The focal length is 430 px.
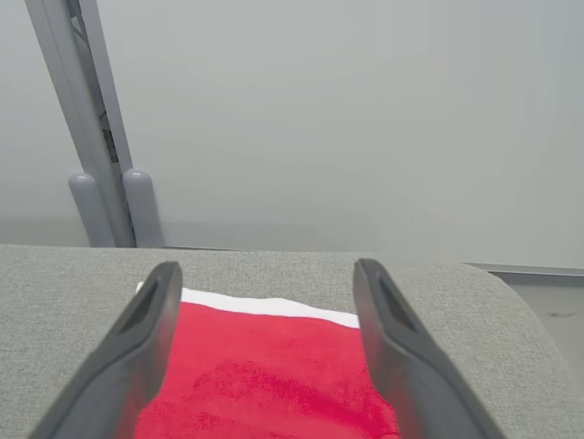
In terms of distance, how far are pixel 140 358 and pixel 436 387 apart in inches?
2.10

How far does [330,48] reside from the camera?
50.5cm

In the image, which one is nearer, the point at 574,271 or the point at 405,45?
the point at 405,45

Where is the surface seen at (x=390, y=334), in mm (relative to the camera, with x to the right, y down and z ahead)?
(19, 23, 88)

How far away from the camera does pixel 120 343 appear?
80 mm

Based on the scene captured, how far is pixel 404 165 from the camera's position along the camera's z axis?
64.4cm

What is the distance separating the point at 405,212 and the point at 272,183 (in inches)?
8.91

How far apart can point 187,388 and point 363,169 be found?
0.467 meters

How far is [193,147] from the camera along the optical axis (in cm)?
59.7

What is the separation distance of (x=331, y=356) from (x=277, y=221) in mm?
450

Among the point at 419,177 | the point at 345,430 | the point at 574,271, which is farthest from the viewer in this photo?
the point at 574,271

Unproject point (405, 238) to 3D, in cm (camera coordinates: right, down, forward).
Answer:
(19.6, 3.3, 76.7)

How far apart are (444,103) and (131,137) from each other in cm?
42.1

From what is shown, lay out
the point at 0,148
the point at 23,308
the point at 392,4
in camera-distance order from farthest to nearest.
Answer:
the point at 0,148 > the point at 392,4 > the point at 23,308

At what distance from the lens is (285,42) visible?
49.7 centimetres

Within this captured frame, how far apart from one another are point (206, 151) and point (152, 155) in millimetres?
79

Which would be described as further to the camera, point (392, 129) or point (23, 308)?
point (392, 129)

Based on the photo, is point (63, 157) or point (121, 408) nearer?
point (121, 408)

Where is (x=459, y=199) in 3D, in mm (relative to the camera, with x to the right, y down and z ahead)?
(263, -32, 700)

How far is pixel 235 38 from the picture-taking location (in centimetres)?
48.9

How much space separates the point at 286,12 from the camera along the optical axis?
1.545 ft

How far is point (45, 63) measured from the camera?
484mm

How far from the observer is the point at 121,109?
0.546 meters
